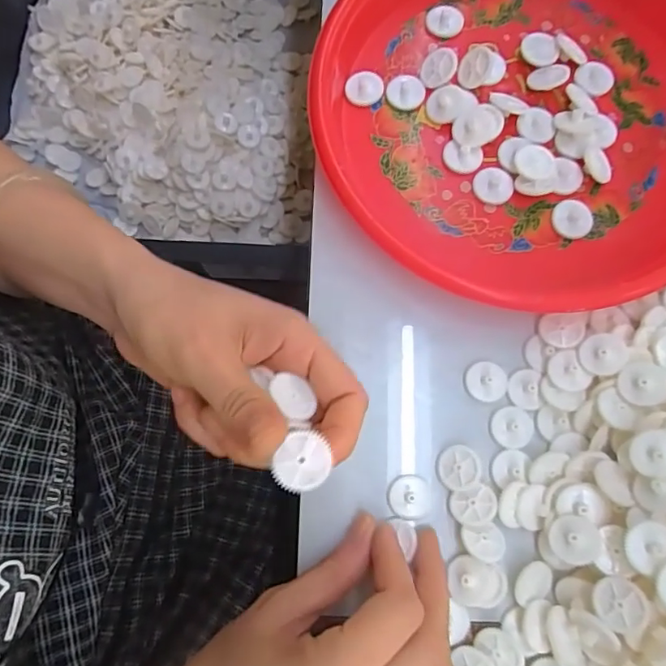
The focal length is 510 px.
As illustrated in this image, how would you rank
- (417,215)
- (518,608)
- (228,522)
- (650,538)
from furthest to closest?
(228,522) > (417,215) > (518,608) > (650,538)

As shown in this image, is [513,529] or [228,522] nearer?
[513,529]

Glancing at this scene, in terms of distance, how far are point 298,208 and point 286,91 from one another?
0.130m

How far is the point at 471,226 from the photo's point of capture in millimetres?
287

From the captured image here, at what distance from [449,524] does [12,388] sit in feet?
0.680

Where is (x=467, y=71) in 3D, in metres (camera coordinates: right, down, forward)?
(0.077, -0.149, 0.298)

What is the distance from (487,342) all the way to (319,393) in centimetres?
10.4

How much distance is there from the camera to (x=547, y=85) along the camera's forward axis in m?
0.304

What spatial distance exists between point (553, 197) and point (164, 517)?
0.314 m

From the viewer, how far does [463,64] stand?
0.982 feet

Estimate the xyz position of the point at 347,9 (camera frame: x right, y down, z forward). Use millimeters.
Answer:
(8, -182, 294)

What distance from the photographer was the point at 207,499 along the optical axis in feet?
1.100

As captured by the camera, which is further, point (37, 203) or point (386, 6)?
point (386, 6)

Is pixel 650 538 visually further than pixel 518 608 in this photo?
No

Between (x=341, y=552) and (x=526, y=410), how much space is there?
11.7 centimetres

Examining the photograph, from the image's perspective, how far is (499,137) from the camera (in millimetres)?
293

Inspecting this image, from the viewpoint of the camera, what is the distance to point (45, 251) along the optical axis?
0.249 meters

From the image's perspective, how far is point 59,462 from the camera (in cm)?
23.7

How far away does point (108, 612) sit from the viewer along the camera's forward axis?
12.00 inches

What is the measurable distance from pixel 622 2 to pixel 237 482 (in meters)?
0.376

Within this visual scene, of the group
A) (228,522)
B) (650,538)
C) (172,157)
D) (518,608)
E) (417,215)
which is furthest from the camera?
(172,157)

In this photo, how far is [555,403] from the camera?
26.1cm

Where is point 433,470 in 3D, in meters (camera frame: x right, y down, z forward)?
(0.051, 0.070, 0.258)
